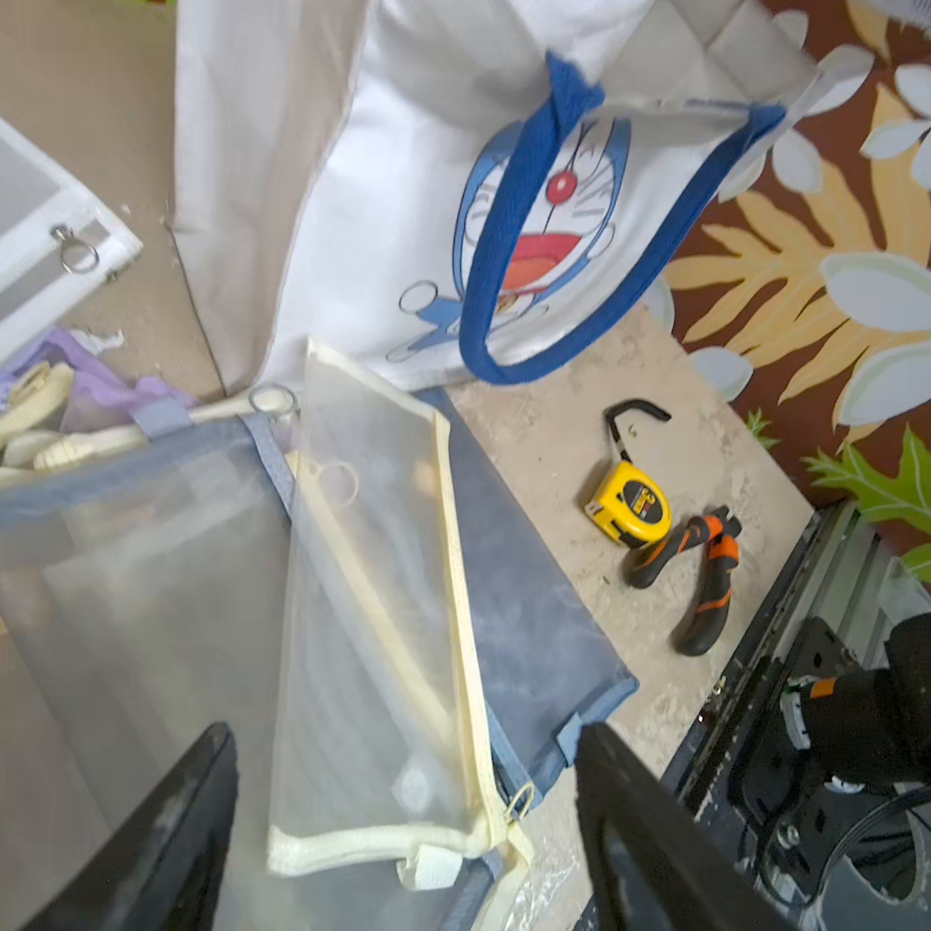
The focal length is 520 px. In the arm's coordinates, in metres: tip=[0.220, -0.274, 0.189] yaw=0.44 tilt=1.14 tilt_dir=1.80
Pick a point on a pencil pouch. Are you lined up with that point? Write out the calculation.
Pencil pouch: pixel (368, 605)
Where the gripper would land if lowered vertically: (267, 807)
Error right in the image ≈ 0.037 m
Error up in the image ≈ 0.080 m
Image right, in the arm's axes = (cos(yaw), sin(yaw)) = (cos(0.44), sin(0.44)) = (0.905, 0.426)
Image up, in the arm's axes = (-sin(yaw), cos(yaw)) = (-0.426, 0.905)
Move = error right × image right + error up × image up = 0.037 × (0.905, 0.426) + 0.080 × (-0.426, 0.905) = (-0.001, 0.088) m
Goal = tip + move = (0.220, -0.274) + (-0.001, 0.088) = (0.219, -0.186) m
Length of the move = √((-0.001)² + 0.088²) = 0.088 m
Lined up (within 0.02 m)? 0.088 ≥ 0.02, so no
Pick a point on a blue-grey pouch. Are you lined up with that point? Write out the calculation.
Blue-grey pouch: pixel (530, 621)
Where the gripper would land if lowered vertically: (267, 807)
Error right in the image ≈ 0.156 m
Error up in the image ≈ 0.099 m
Image right, in the arm's axes = (cos(yaw), sin(yaw)) = (cos(0.44), sin(0.44)) = (0.905, 0.426)
Image up, in the arm's axes = (-sin(yaw), cos(yaw)) = (-0.426, 0.905)
Move = error right × image right + error up × image up = 0.156 × (0.905, 0.426) + 0.099 × (-0.426, 0.905) = (0.099, 0.156) m
Goal = tip + move = (0.220, -0.274) + (0.099, 0.156) = (0.319, -0.118) m
Length of the move = √(0.099² + 0.156²) = 0.185 m
Lined up (within 0.02 m)? 0.185 ≥ 0.02, so no
